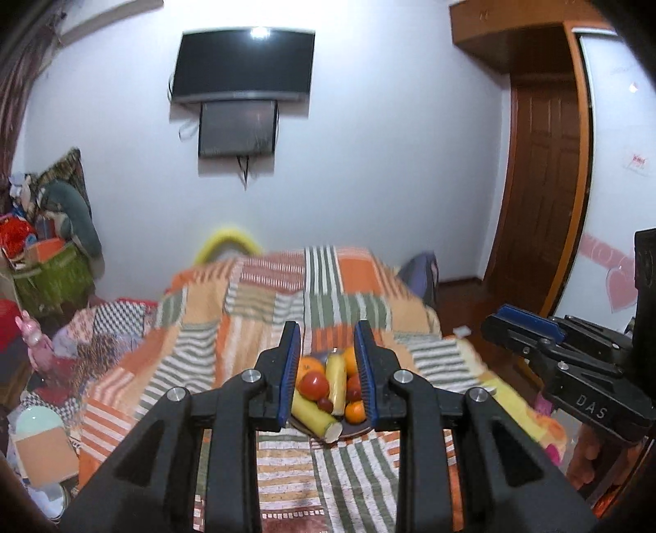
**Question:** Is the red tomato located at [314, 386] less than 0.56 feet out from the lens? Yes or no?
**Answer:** No

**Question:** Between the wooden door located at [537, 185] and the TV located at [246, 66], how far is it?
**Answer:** 6.8 feet

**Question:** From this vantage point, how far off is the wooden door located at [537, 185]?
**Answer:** 4.4 feet

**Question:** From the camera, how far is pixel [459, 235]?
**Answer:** 6.0 feet

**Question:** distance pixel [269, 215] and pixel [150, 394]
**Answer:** 3.8 feet

